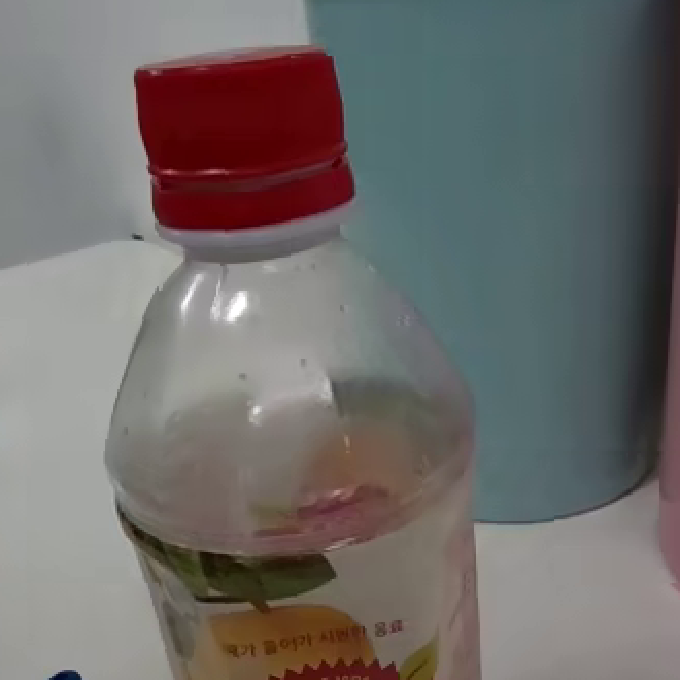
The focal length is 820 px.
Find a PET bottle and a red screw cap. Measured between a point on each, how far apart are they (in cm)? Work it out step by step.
PET bottle: at (297, 575), depth ≈ 12.8 cm
Red screw cap: at (244, 141), depth ≈ 11.1 cm
Offset across the image ≈ 6.2 cm
Depth offset = 12.8 − 11.1 = 1.7 cm
Distance = √(offset across the image² + depth offset²) = √(6.2² + 1.7²) = 6.4 cm
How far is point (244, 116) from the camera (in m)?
0.110
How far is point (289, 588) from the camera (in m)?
0.129
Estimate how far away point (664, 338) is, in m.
0.334
